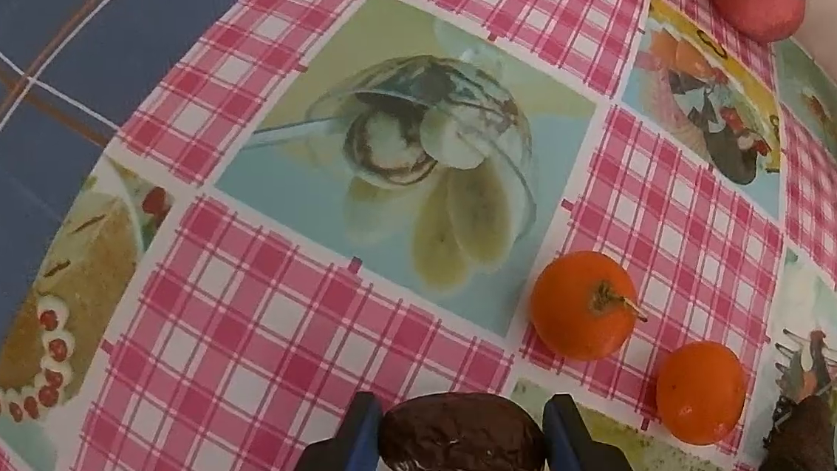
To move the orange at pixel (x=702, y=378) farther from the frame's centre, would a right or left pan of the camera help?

left

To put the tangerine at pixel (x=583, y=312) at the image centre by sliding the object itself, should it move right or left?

left

